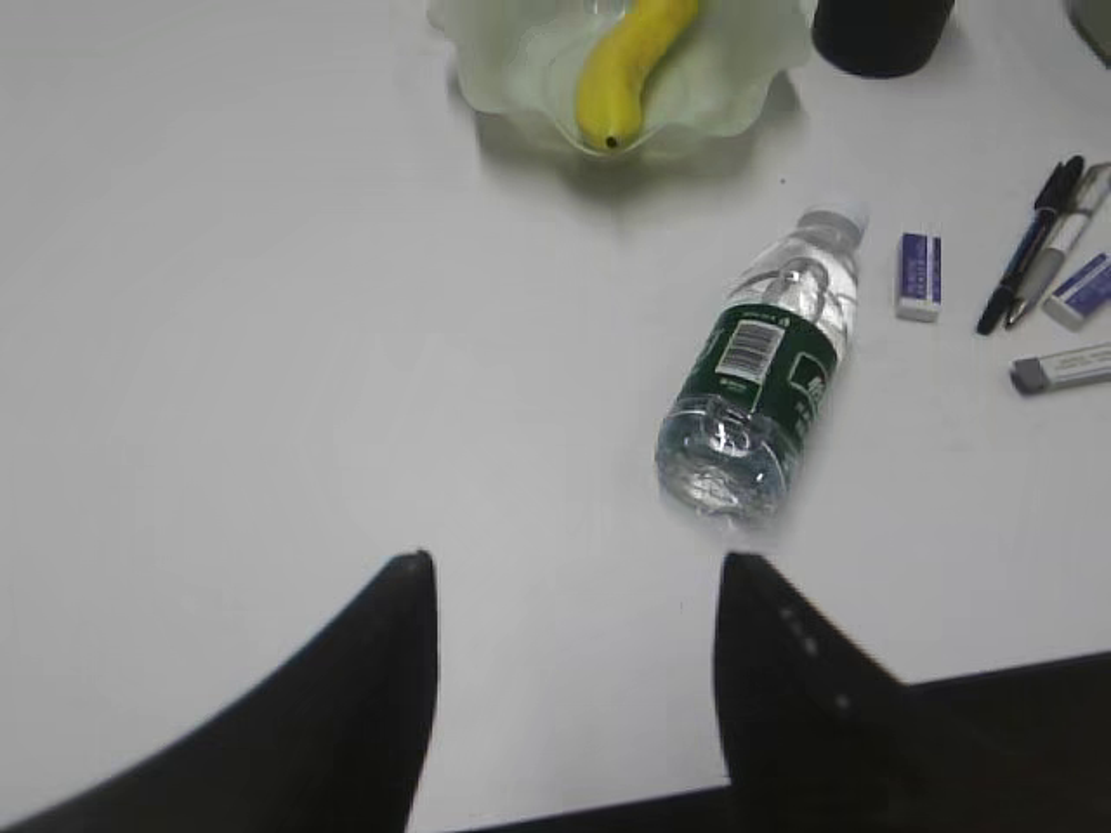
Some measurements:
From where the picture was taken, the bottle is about 13.9 in away.
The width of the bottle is 2.2 in.
